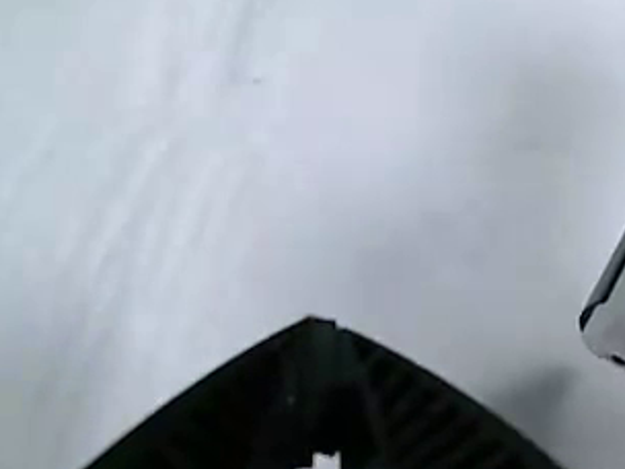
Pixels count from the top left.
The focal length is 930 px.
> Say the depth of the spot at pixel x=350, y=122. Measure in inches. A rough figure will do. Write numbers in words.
Eleven inches
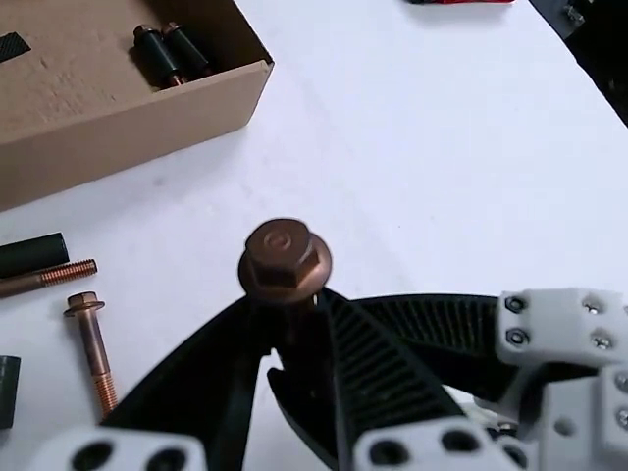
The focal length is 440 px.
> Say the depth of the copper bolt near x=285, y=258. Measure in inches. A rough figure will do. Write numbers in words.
Four inches
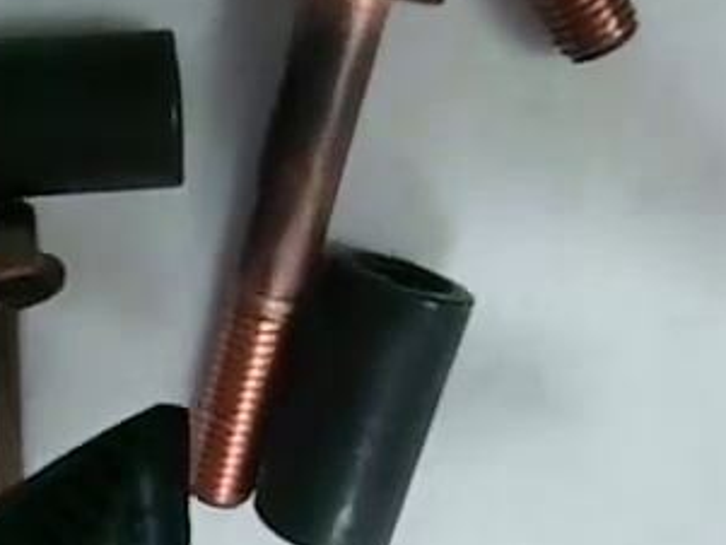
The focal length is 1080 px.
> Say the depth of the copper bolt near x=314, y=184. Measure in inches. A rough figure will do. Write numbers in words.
Five inches
